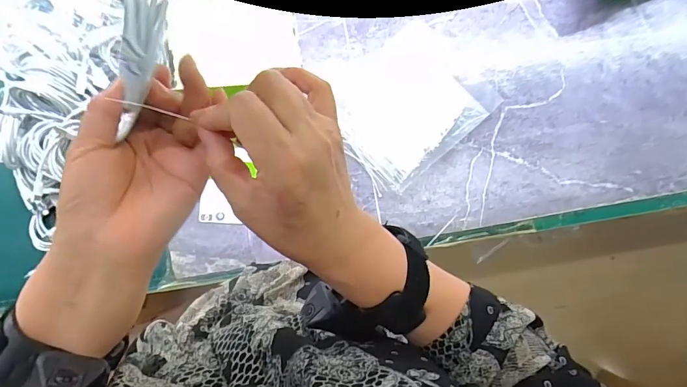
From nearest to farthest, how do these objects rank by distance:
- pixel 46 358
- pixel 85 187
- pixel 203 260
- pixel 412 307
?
pixel 46 358, pixel 85 187, pixel 412 307, pixel 203 260

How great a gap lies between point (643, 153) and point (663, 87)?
0.461 ft

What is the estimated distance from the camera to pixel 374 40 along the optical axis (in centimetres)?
68.6

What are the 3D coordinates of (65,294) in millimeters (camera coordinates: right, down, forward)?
(-162, 59, 231)

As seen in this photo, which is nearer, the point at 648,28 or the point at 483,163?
the point at 483,163

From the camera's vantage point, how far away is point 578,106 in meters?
0.70

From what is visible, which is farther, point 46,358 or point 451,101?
point 451,101

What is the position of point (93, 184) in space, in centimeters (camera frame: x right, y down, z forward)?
(-14.7, -0.5, 23.3)

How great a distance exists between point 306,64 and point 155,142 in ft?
1.45

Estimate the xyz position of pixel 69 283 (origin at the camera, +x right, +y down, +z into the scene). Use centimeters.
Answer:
(-15.9, 5.2, 23.0)

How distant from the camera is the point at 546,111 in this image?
68.9 cm

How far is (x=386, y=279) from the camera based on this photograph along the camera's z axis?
10.33 inches

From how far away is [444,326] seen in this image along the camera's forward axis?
279 millimetres

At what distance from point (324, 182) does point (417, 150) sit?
17.43 inches

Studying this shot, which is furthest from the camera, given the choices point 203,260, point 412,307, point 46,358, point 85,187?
point 203,260

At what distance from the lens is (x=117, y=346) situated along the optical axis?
26.0cm

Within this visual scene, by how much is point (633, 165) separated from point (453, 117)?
33.2cm

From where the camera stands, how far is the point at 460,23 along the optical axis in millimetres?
700

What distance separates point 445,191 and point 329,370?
47.6 centimetres

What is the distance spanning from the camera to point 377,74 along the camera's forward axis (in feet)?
2.24

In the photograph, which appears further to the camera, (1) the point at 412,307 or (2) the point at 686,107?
(2) the point at 686,107

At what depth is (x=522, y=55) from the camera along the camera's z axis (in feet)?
2.27

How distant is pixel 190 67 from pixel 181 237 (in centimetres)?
44.2
